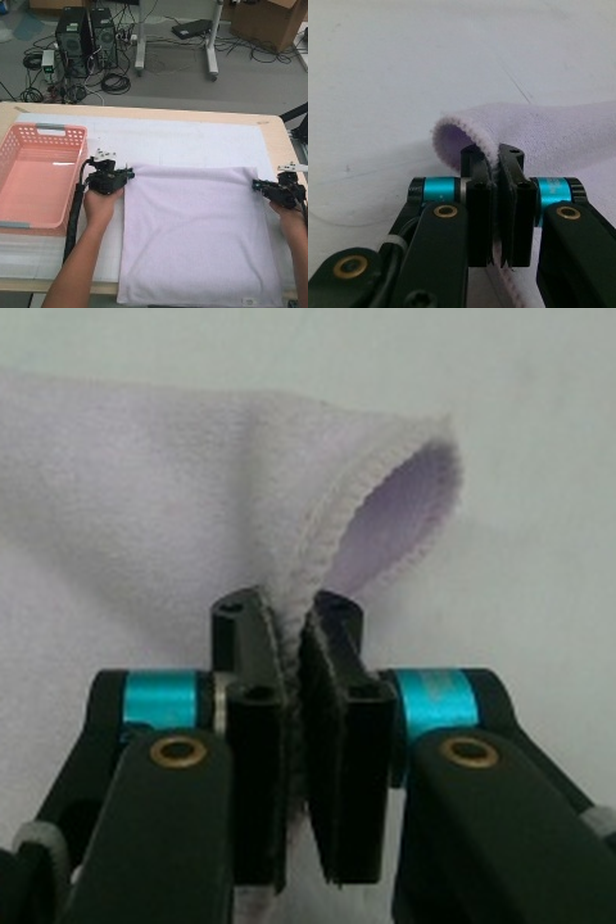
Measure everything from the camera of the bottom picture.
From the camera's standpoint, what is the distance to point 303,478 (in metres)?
0.119

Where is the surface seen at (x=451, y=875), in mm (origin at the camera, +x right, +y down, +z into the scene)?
(13, 24, 64)

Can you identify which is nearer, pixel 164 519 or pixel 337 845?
pixel 337 845

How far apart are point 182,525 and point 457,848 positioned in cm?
8.6

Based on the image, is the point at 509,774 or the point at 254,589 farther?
the point at 254,589

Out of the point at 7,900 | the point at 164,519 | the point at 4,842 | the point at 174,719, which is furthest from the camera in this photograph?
the point at 164,519

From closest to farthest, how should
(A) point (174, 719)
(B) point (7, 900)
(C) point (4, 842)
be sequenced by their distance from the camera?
(B) point (7, 900) < (A) point (174, 719) < (C) point (4, 842)

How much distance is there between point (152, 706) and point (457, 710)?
0.036 metres

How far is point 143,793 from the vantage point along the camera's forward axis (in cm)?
6.2

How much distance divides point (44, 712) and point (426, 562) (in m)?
0.079

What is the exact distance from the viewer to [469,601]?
5.44 inches

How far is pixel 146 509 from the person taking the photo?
131 mm

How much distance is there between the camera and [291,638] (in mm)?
100

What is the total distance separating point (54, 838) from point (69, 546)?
0.087m

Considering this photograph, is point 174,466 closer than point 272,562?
No

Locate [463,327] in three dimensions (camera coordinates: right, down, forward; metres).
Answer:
(0.040, -0.076, 0.185)

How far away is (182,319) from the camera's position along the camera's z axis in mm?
196

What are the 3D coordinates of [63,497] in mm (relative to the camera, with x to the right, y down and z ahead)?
(-53, -26, 138)

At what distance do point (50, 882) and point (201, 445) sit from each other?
0.101 meters

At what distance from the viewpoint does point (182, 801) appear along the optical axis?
6.1 centimetres

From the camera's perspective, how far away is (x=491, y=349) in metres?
0.180

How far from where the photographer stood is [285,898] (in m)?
0.100

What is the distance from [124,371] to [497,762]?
6.18 inches
